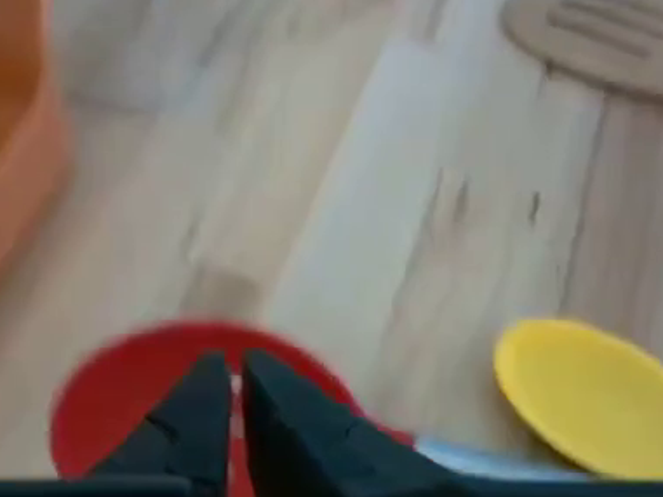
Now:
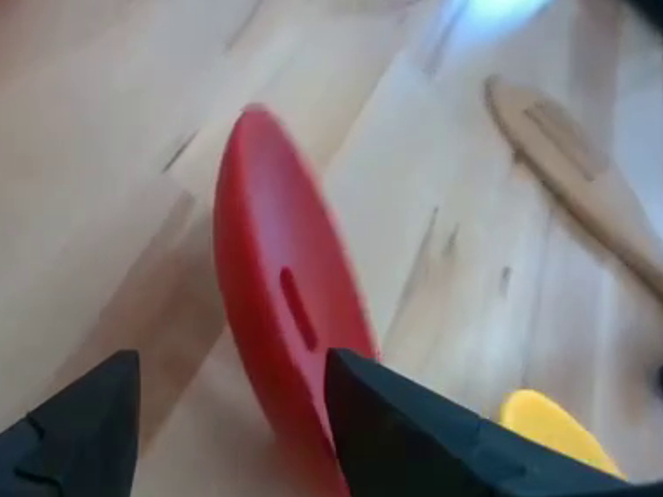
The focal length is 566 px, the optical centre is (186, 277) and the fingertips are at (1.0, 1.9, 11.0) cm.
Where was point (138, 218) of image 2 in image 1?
[163, 305]
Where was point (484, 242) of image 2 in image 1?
[505, 181]
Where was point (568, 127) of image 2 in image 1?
[607, 8]
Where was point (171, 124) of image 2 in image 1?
[182, 217]
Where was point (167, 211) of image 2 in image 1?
[185, 289]
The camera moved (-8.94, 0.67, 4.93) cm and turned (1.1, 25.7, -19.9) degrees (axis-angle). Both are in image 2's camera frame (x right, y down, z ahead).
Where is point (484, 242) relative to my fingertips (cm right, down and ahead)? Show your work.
In image 1: (505, 181)
Lens distortion: small
Without the rotation = (505, 181) rotated by (-1.1, -25.7, 19.9) degrees = (236, 263)
Shift in x = 236 - 484 = -248 px
Pixels from centre = 236 - 186 = 50 px
Depth = (focal length * move right - pixels from centre * move ahead) / shift = (566 * (-8.94) - 50 * 4.93) / (-248) = (-5060.04 - 246.5) / (-248) = -5306.54 / (-248) = 21.4 cm
Right of the camera = (x - centre x) * depth / focal length = (484 - 186) * 21.4 / 566 = 11.3 cm
Down from the camera = (y - centre y) * depth / focal length = (242 - 277) * 21.4 / 566 = -1.3 cm
From the fingertips = (right, down, depth) - fingertips = (11.3, -1.3, 21.4) - (1.0, 1.9, 11.0) = (10.3, -3.2, 10.4) cm
Between the fingers? no
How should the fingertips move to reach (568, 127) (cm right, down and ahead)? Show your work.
In image 1: (607, 8)
Lens distortion: small
Without the rotation = (607, 8) rotated by (-1.1, -25.7, 19.9) degrees = (345, 162)
Shift in x = 345 - 568 = -223 px
Pixels from centre = 345 - 186 = 159 px
Depth = (focal length * move right - pixels from centre * move ahead) / shift = (566 * (-8.94) - 159 * 4.93) / (-223) = (-5060.04 - 783.87) / (-223) = -5843.91 / (-223) = 26.2 cm
Right of the camera ~ 17.9 cm
Down from the camera ~ -7.0 cm
From the fingertips = (right, down, depth) - fingertips = (17.9, -7.0, 26.2) - (1.0, 1.9, 11.0) = (16.9, -8.9, 15.2) cm
Between the fingers? no
